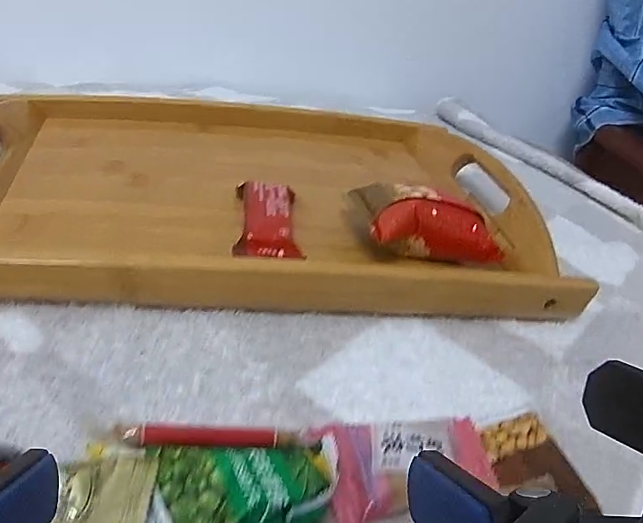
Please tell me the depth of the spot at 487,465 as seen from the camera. around 0.242m
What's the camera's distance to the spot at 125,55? around 0.676m
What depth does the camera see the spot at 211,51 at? around 0.697m
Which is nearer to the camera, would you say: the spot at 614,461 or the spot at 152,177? the spot at 614,461
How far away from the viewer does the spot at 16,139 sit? around 0.401m
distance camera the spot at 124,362 around 0.265m
